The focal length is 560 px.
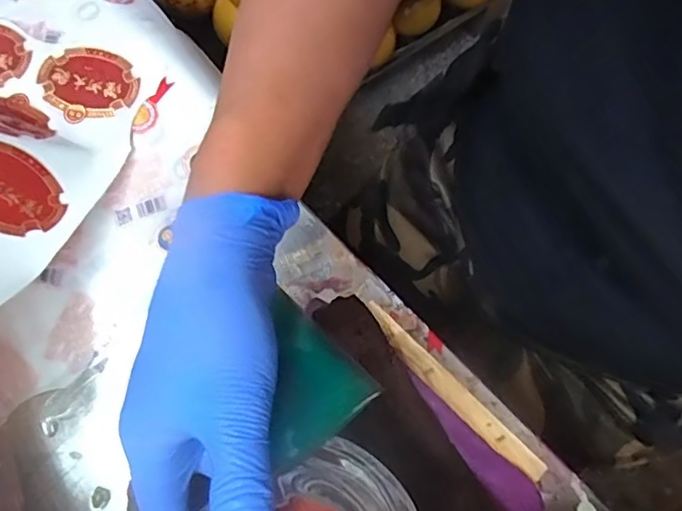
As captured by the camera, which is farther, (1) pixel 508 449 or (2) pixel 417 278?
(2) pixel 417 278

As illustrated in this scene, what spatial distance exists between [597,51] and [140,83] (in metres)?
0.284

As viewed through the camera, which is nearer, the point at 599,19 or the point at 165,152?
the point at 599,19

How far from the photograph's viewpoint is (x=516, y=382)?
44.8cm

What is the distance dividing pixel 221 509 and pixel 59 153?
26.2 cm

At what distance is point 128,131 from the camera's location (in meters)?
0.370

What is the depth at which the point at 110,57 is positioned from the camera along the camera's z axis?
38.3cm

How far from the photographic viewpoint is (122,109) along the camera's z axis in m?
0.374

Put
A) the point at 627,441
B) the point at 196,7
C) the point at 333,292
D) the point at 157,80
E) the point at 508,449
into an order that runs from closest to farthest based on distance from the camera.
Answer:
1. the point at 508,449
2. the point at 333,292
3. the point at 157,80
4. the point at 627,441
5. the point at 196,7

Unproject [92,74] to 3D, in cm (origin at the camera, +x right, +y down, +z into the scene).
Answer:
(-17.5, -12.8, 37.9)

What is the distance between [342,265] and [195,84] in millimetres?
165

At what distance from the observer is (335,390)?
20.2 centimetres

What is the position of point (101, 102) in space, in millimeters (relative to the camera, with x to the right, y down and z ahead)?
(-166, -106, 375)

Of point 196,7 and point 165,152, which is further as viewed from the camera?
point 196,7

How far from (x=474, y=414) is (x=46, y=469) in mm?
246

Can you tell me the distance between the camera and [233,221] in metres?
0.218

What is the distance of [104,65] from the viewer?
0.382m

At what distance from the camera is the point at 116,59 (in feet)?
1.257

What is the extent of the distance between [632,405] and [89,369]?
0.381 meters

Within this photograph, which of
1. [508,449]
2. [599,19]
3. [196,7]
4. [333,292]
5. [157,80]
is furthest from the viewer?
[196,7]

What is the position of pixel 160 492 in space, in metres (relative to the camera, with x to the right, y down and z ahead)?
(-0.073, 0.095, 0.220)

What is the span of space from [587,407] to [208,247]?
0.339 metres

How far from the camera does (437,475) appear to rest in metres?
0.280
